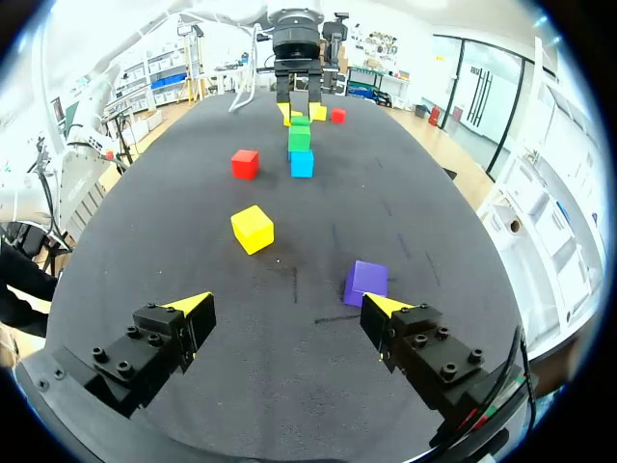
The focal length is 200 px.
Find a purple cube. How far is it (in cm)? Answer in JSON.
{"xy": [367, 277], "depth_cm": 15.1}
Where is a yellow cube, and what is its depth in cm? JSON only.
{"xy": [254, 229], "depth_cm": 18.0}
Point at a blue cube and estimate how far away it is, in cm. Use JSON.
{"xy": [303, 159], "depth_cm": 26.7}
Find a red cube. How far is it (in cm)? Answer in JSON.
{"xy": [245, 161], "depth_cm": 25.8}
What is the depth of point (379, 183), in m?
0.284
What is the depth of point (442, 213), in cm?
24.8
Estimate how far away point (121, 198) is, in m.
0.252
